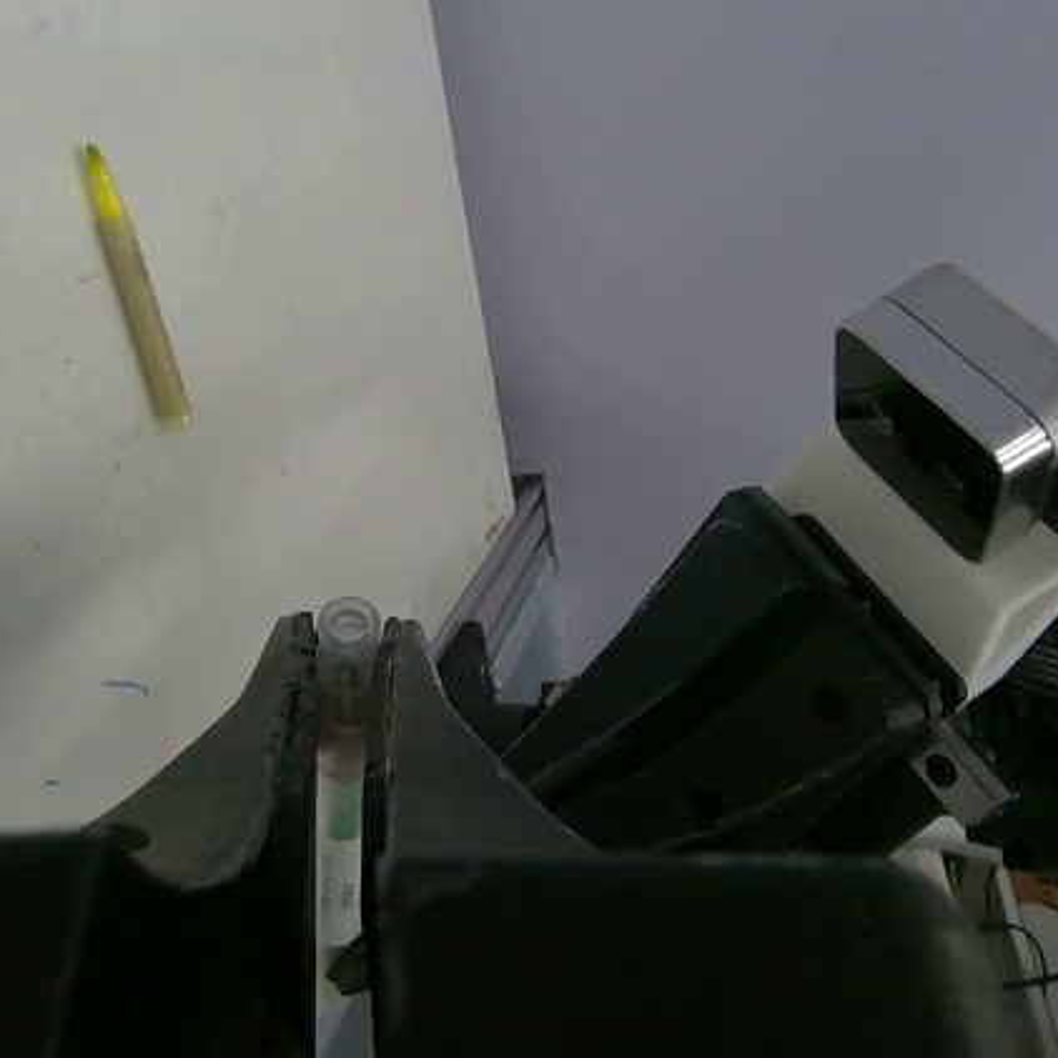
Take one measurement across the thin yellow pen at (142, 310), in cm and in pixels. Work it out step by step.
Real size ≈ 10.3 cm
Edges: (90, 145), (178, 425)
Size in the image = √((178 - 90)² + (425 - 145)²) = 294 px
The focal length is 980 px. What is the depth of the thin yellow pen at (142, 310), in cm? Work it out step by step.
Distance from the camera = focal length × real size / size in the image = 980 × 10.3 / 294 = 34.3 cm
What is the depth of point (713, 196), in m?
0.681
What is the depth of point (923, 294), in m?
0.171
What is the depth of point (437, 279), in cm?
63.8
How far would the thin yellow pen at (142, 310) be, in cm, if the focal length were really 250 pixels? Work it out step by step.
Distance from the camera = focal length × real size / size in the image = 250 × 10.3 / 294 = 8.8 cm
